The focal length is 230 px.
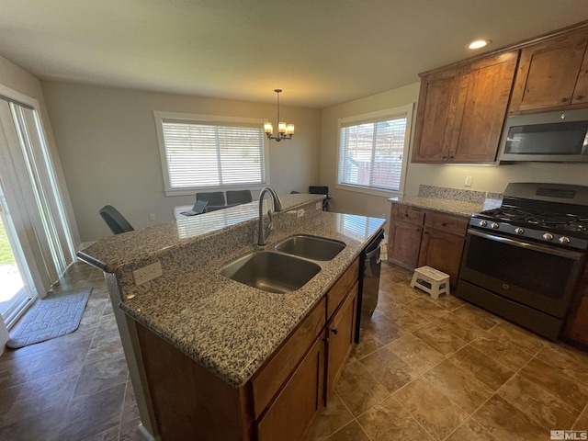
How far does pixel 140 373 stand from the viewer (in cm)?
108

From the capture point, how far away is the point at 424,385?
155 centimetres

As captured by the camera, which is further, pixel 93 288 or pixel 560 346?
pixel 93 288

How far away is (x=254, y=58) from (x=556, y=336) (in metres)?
3.69

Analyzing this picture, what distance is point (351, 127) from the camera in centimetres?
451

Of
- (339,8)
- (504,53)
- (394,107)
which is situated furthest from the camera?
(394,107)

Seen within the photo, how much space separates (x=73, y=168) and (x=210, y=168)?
1.99 meters

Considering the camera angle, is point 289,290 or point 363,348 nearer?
point 289,290

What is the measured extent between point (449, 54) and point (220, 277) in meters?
3.01

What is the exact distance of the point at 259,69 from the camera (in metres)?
2.78

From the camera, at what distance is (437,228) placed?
259cm

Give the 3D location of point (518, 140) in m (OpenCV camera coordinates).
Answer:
(2.11, -0.75, 2.19)

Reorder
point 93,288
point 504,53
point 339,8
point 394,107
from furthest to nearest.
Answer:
point 394,107, point 93,288, point 504,53, point 339,8

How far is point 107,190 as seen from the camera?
3.73 meters

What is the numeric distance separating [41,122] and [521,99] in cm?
543

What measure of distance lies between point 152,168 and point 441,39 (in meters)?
4.23

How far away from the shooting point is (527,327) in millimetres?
1988

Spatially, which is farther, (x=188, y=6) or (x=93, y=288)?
(x=93, y=288)

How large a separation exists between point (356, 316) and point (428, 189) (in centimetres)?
242

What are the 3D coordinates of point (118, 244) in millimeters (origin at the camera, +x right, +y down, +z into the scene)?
(-813, 113, 1082)

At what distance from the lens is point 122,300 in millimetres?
931

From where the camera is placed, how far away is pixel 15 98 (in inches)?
97.7

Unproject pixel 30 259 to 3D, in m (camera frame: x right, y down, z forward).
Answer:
(-2.73, 0.41, 2.42)
